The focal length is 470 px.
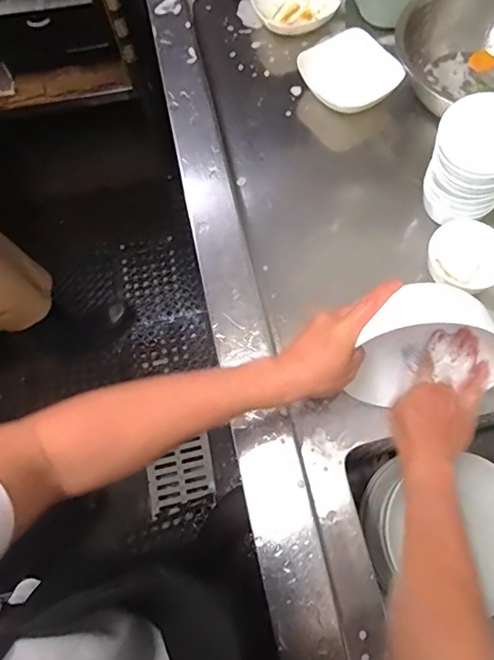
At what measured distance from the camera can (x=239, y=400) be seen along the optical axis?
44.9cm

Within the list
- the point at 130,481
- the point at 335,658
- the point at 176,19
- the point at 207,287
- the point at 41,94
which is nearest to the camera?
the point at 335,658

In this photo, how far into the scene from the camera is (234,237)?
2.205 ft

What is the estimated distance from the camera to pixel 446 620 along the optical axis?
349 mm

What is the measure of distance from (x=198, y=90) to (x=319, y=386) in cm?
57.0

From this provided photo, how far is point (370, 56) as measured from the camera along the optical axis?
0.758 m

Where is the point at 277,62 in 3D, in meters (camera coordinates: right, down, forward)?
(0.056, -0.478, 0.831)

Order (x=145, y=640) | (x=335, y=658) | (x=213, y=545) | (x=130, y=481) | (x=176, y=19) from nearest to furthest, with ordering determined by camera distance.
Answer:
(x=145, y=640) → (x=335, y=658) → (x=176, y=19) → (x=213, y=545) → (x=130, y=481)

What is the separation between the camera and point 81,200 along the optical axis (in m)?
1.903

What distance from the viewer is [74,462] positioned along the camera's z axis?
384mm

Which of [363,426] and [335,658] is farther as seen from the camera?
[363,426]

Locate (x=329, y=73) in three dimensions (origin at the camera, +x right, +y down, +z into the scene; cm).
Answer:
(13.6, -41.7, 74.9)

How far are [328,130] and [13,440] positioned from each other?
0.676 meters

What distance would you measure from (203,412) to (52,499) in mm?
139

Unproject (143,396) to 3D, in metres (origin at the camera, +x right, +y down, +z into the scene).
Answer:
(-0.092, 0.060, 0.426)

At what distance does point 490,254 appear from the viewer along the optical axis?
0.625 metres

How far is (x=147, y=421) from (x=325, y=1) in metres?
0.851

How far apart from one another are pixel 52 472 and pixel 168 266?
133.3 cm

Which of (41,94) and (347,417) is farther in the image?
(41,94)

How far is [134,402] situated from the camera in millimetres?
420

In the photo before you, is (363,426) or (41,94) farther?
(41,94)

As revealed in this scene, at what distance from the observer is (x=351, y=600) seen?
20.20 inches

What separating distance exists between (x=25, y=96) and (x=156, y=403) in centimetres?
140.9
